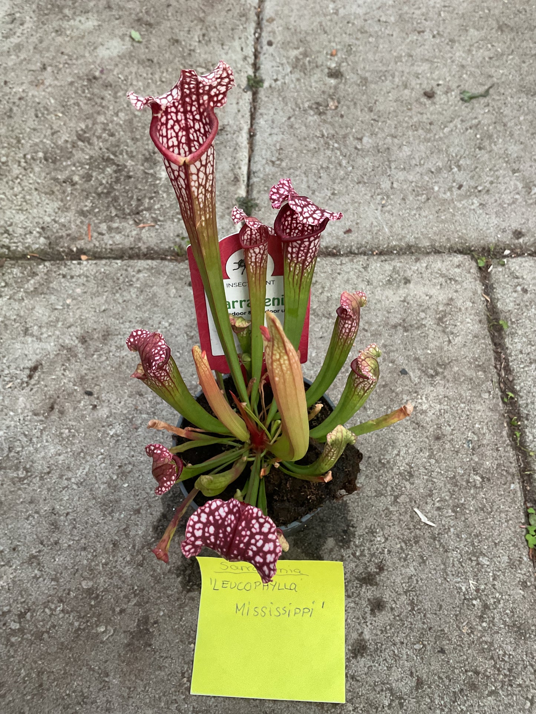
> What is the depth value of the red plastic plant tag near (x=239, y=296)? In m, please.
The red plastic plant tag near (x=239, y=296) sits about 0.358 meters away.
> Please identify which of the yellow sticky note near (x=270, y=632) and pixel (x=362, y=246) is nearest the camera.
Should be the yellow sticky note near (x=270, y=632).
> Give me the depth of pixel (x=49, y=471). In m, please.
Estimated at 0.447 meters.
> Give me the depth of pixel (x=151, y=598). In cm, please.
It's 40.9 centimeters away.
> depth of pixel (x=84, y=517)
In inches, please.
Approximately 17.0 inches.
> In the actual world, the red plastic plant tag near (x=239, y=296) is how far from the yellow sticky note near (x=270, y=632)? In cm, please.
About 19.4 centimeters apart.
